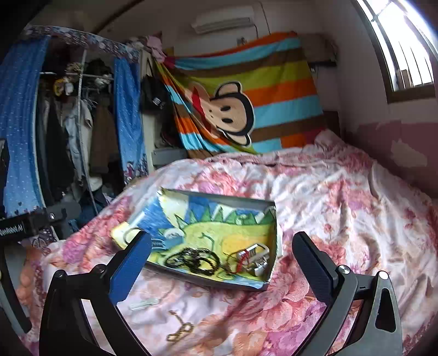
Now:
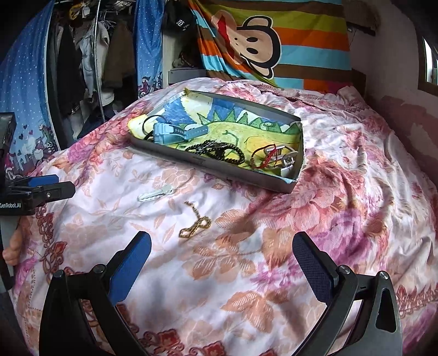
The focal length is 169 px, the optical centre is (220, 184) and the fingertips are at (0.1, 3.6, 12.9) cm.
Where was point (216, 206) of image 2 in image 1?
[196, 312]
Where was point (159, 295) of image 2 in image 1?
out of view
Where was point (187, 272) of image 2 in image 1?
out of view
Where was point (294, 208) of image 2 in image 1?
[266, 309]
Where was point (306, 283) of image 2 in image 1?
out of view
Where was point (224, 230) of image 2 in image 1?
[205, 333]
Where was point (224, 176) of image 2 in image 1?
[203, 283]
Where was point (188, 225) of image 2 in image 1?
[174, 331]
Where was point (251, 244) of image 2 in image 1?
[224, 349]
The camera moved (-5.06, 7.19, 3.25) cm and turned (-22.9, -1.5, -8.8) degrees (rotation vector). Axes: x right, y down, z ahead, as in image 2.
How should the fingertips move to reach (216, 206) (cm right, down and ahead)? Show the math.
Match in image 1: (196, 312)
Lens distortion: too large to triangulate
Depth: about 25.1 cm
Right of the camera = (x - centre x) * depth / focal length = (216 - 220) * 25.1 / 169 = -0.6 cm
Down from the camera = (y - centre y) * depth / focal length = (206 - 184) * 25.1 / 169 = 3.3 cm
Offset = (right, down, depth) - fingertips = (-0.6, 3.3, 25.1) - (0.1, 3.6, 12.9) = (-0.7, -0.3, 12.2) cm
Would the fingertips close on that exact spot? no
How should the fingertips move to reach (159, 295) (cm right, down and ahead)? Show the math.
Match in image 1: out of view, so can't triangulate
Depth: about 11.8 cm
Right of the camera: about -5.4 cm
Down from the camera: about 9.8 cm
Offset = (right, down, depth) - fingertips = (-5.4, 9.8, 11.8) - (0.1, 3.6, 12.9) = (-5.5, 6.2, -1.1) cm
Would the fingertips close on that exact spot? no
